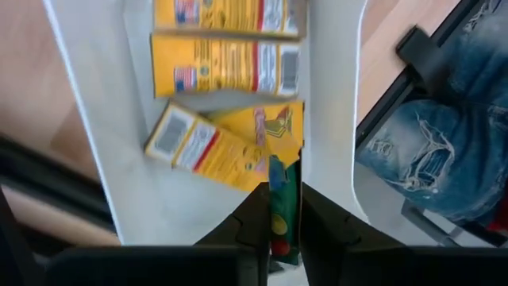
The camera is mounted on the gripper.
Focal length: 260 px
Tip to tip, the yellow crayon box at <202, 64> measures about 9.3 cm.
The depth of the yellow crayon box at <202, 64> is 15.7 cm.
For the yellow crayon box at <202, 64>, the width is 3.0 cm.
